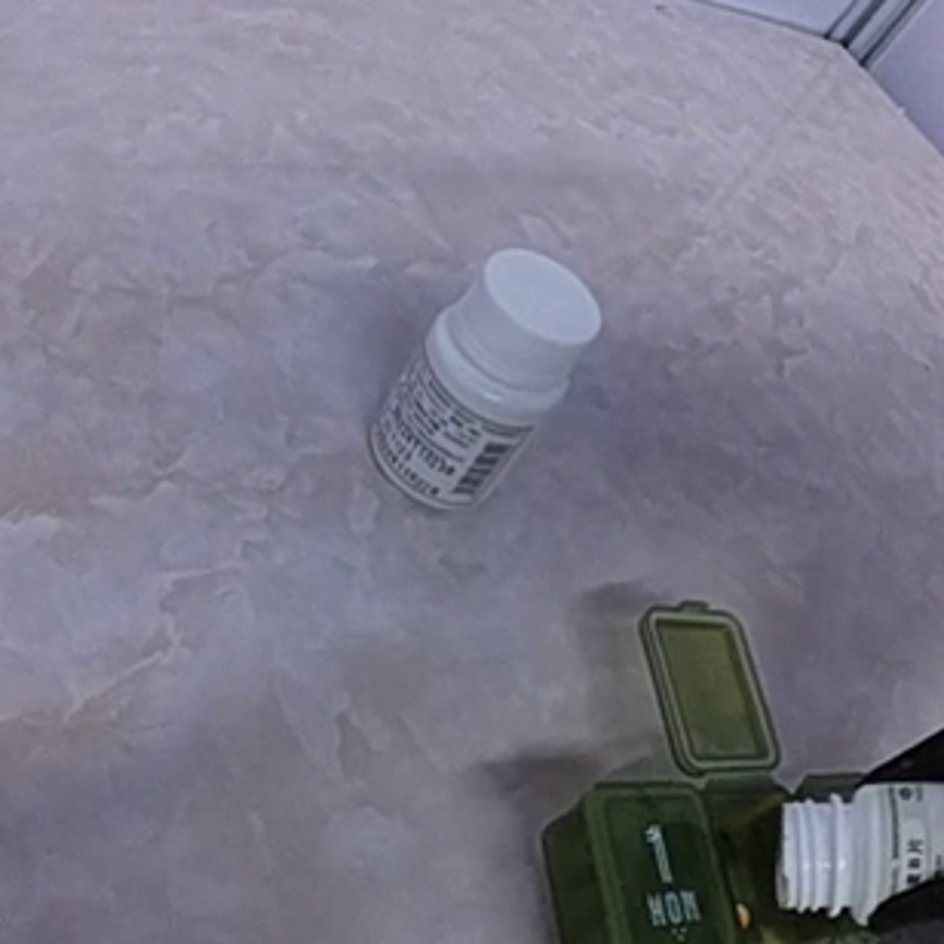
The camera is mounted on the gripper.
To bring the lid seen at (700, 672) into the middle of the view after focusing on the small white bottle seen at (498, 357), should I tell the operator to pan left or right?
Right
If the image were mistakenly rotated a full 360 degrees, which side of centre would the lid land on, right or left?
Right
